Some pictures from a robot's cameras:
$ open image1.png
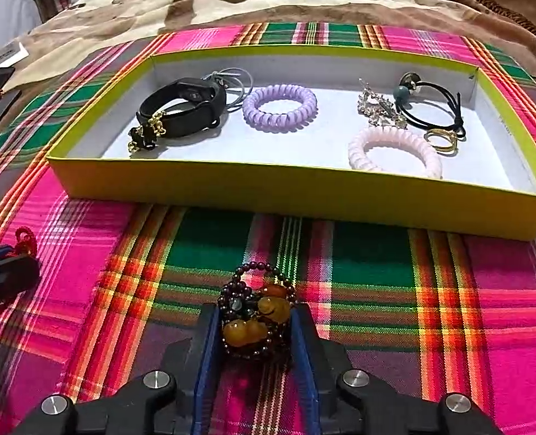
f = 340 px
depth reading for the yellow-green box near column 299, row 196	15.3 centimetres.
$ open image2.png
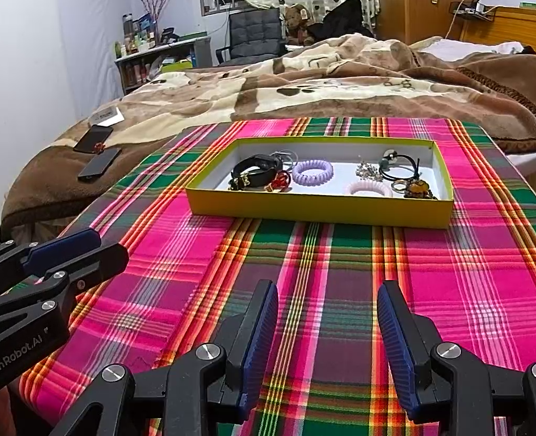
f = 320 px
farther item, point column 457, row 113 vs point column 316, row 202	Point column 457, row 113.
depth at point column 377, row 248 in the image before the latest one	14.9 centimetres.
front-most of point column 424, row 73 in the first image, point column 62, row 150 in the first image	Point column 62, row 150 in the first image.
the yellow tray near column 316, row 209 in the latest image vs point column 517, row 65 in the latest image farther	Point column 517, row 65 in the latest image.
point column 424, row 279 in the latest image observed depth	23.2 centimetres.
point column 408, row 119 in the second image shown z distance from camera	53.7 centimetres.
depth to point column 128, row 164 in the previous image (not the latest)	15.7 centimetres.
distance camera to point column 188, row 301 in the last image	25.7 centimetres.
